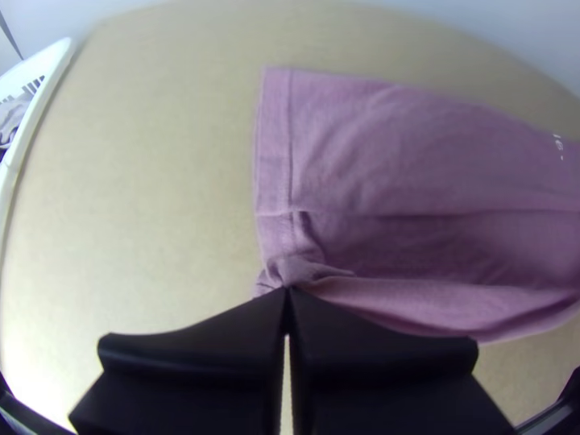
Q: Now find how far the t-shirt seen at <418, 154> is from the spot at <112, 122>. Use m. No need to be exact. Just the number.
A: 0.28
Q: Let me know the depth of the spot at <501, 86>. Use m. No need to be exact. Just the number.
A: 0.28
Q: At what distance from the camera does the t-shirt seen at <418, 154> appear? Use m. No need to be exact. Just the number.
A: 0.22
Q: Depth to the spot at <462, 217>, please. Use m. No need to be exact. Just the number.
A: 0.20
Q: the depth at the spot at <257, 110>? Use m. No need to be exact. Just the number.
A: 0.22
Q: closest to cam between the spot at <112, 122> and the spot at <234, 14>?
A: spot at <112, 122>
